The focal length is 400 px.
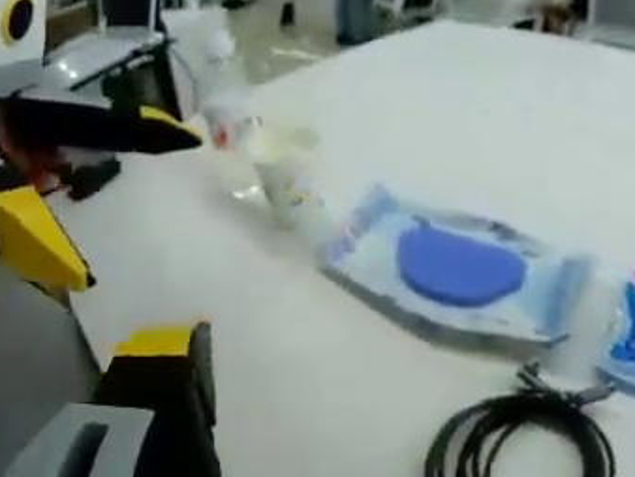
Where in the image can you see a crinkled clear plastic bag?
[277, 162]

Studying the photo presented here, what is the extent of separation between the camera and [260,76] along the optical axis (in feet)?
10.839

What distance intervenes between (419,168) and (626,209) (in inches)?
9.32

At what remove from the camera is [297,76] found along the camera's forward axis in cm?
77.3

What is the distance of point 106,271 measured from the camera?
0.391 metres

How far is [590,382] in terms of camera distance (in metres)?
0.210

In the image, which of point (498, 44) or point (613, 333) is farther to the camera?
point (498, 44)

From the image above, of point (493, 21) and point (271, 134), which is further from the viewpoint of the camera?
point (493, 21)

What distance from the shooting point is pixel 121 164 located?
1.892 feet

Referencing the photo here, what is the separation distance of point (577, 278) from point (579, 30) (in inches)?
85.67

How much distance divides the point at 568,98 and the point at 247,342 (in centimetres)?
59.5

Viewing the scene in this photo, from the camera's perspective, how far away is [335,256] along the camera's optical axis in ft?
1.120

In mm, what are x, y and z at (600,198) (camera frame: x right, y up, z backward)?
(288, 32, -336)

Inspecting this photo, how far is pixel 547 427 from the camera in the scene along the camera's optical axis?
199mm

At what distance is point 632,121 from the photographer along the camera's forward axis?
1.438 ft

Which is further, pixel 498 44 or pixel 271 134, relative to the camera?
pixel 498 44

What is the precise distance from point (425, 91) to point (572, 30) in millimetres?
1961

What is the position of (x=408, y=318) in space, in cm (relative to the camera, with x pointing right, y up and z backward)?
(6.5, -6.1, -29.1)
